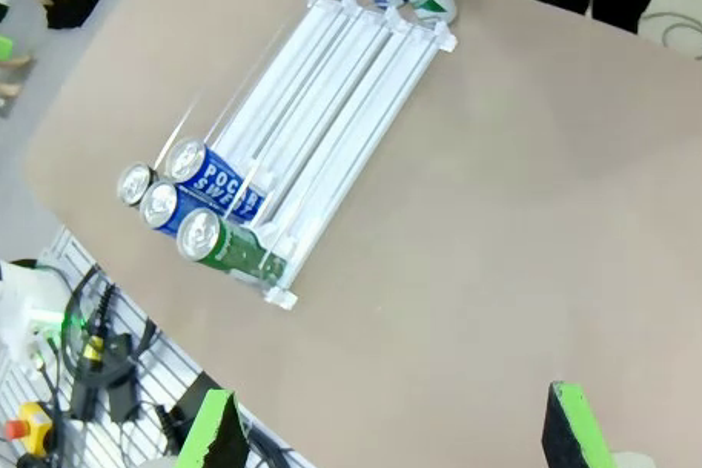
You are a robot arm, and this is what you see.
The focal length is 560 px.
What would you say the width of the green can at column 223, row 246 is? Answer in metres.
0.05m
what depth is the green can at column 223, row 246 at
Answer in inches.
20in
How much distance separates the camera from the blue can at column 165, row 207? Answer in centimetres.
54cm
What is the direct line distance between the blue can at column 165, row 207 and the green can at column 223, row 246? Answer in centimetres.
9cm
